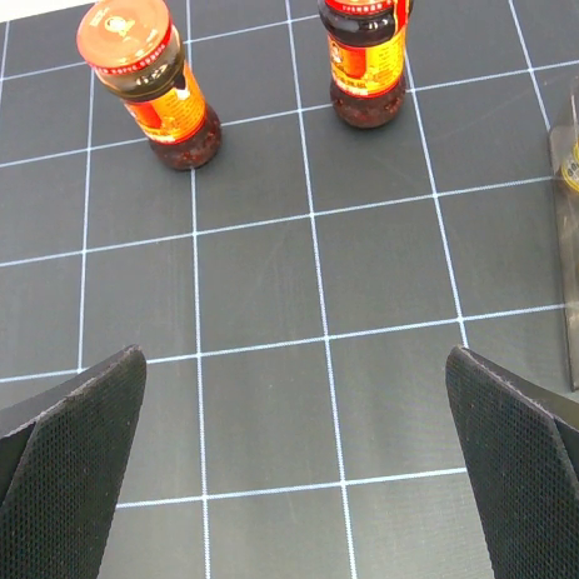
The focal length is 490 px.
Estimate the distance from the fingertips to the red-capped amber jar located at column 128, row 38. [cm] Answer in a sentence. Measured at the fingertips, my distance to the red-capped amber jar located at column 128, row 38 is 28.7 centimetres.
